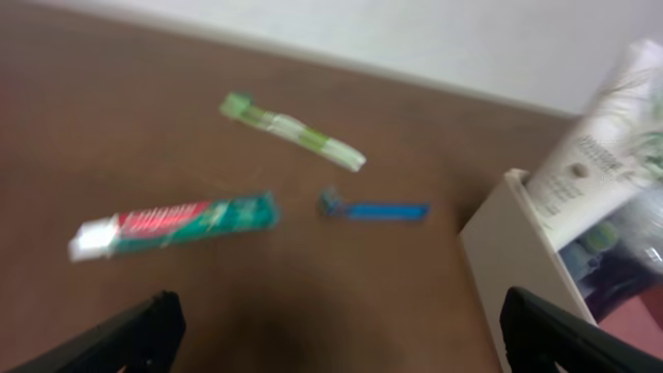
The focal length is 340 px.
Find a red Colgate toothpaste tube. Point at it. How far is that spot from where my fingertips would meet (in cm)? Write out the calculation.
Where the fingertips would meet: at (331, 306), depth ≈ 9.5 cm
Red Colgate toothpaste tube: at (135, 231), depth ≈ 24.8 cm
Ahead = object depth - fingertip depth = 24.8 - 9.5 = 15.3 cm
Right of the fingertips ≈ -14.7 cm
Down from the fingertips ≈ -0.1 cm
Total distance = sqrt(ahead^2 + right^2 + down^2) = sqrt(15.3^2 + (-14.7)^2 + (-0.1)^2) = 21.2 cm
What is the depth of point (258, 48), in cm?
55.1
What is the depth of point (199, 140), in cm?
36.0
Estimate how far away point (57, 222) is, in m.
0.257
